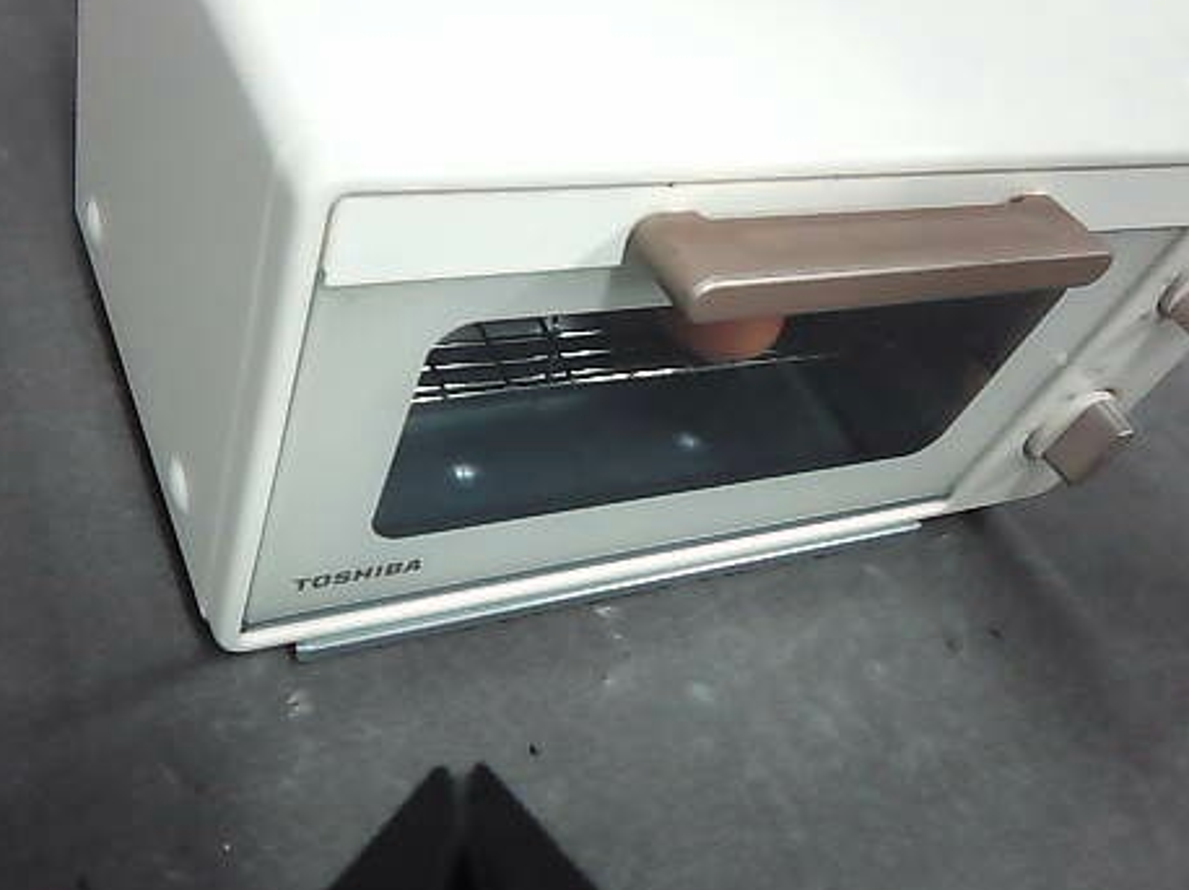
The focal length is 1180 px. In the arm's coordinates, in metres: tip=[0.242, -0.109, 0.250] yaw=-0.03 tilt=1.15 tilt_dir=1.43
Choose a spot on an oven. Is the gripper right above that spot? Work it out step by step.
Oven: at (471, 48)
Where the gripper would land: below the image
Gap right in the image ≈ 0.003 m
Gap up in the image ≈ 0.192 m
Image right, in the arm's axes = (cos(yaw), sin(yaw)) = (cos(-0.03), sin(-0.03)) = (1.000, -0.030)
Image up, in the arm's axes = (-sin(yaw), cos(yaw)) = (0.030, 1.000)
Move = gap right × image right + gap up × image up = 0.003 × (1.000, -0.030) + 0.192 × (0.030, 1.000) = (0.009, 0.192) m
Goal = tip + move = (0.242, -0.109) + (0.009, 0.192) = (0.251, 0.083) m
Distance to move = √(0.009² + 0.192²) = 0.192 m
Lined up (within 0.02 m)? 0.192 ≥ 0.02, so no
